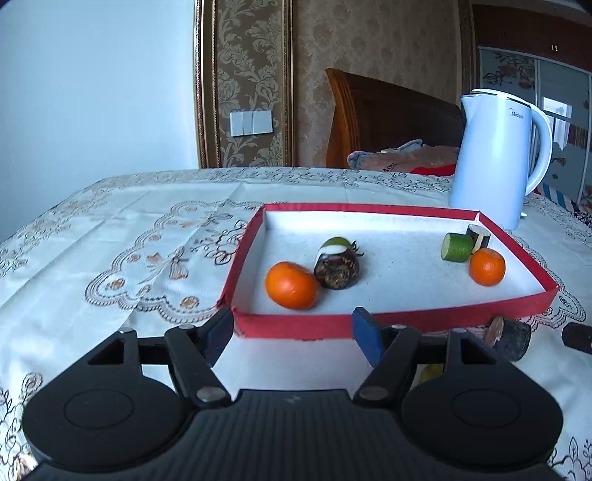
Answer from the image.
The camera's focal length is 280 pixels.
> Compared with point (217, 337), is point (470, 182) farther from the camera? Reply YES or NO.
YES.
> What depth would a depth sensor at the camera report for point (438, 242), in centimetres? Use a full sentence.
The distance between the lens and point (438, 242) is 32.7 cm.
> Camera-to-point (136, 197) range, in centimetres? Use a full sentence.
Point (136, 197) lies at roughly 51.1 cm from the camera.
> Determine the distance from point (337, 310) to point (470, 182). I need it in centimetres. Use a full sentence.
The distance separating point (337, 310) and point (470, 182) is roughly 35.8 cm.
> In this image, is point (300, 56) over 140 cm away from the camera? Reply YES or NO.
NO.
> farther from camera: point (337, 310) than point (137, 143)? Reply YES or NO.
NO.
